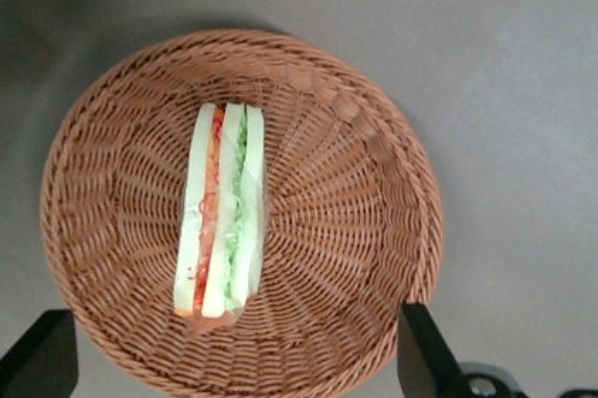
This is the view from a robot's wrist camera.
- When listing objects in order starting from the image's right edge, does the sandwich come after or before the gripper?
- After.
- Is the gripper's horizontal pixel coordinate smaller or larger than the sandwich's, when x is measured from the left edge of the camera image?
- Larger.
